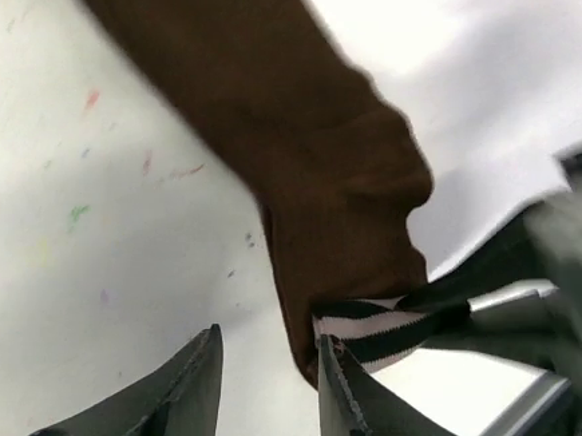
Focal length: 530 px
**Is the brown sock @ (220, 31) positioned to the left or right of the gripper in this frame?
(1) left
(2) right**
(1)

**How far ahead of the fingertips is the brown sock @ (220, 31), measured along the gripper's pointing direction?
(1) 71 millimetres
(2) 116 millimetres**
(2)

